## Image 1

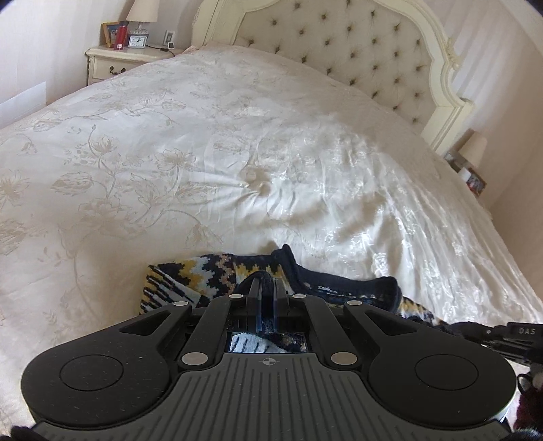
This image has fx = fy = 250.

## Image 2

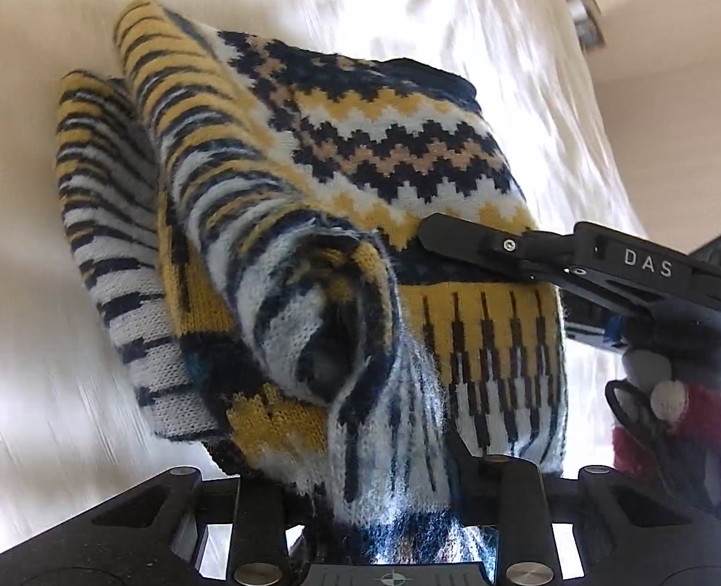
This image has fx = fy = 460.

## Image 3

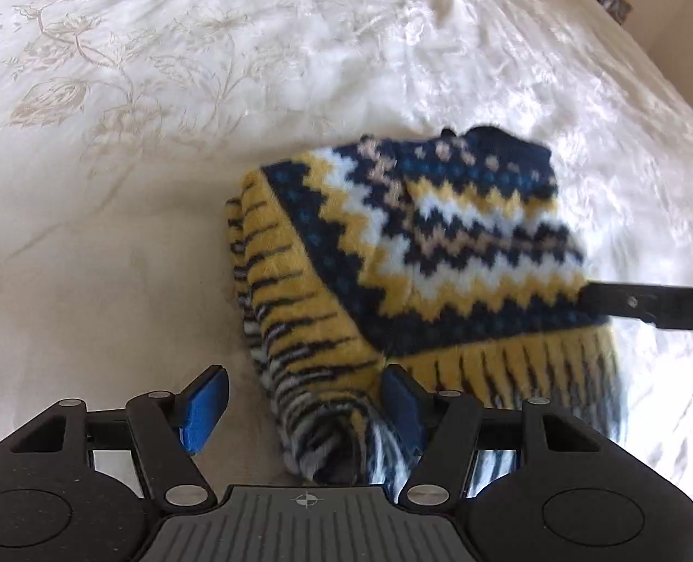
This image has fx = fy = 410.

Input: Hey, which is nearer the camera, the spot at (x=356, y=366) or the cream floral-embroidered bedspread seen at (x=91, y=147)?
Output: The spot at (x=356, y=366).
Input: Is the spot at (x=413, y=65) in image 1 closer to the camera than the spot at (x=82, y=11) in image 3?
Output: Nope.
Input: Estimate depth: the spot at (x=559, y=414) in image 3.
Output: About 8cm.
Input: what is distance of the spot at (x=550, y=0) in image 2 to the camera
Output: About 109cm.
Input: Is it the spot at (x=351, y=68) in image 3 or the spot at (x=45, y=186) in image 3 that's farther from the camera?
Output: The spot at (x=351, y=68) in image 3.
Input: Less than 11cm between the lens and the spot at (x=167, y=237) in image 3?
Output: Nope.
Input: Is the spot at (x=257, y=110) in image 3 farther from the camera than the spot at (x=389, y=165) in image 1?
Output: Nope.
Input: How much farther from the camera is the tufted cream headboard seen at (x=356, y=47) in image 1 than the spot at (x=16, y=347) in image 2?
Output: 100cm.
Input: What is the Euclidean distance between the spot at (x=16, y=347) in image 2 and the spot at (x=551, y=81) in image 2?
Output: About 98cm.
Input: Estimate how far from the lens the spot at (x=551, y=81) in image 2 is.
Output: About 82cm.
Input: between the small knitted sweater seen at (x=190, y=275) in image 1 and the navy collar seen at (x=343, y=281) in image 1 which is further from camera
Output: The navy collar.
